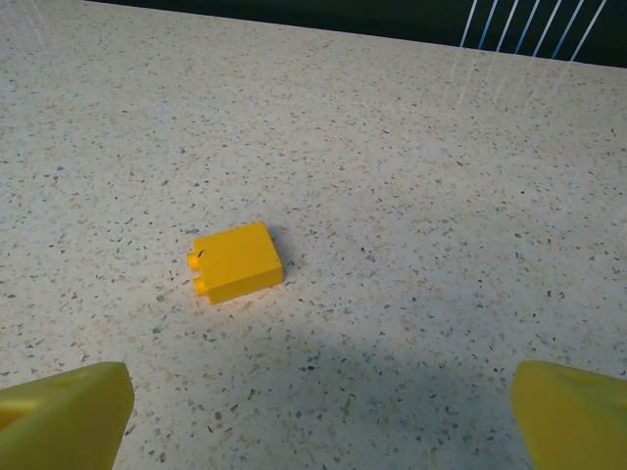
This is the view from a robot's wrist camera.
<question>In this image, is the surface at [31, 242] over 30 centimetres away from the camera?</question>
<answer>no</answer>
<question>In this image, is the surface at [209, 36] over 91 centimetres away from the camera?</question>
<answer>no</answer>
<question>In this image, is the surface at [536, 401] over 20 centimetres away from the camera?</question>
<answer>no</answer>
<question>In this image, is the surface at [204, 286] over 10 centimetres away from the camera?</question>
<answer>yes</answer>
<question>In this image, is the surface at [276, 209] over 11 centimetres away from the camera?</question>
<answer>yes</answer>
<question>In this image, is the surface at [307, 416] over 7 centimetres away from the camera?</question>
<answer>yes</answer>
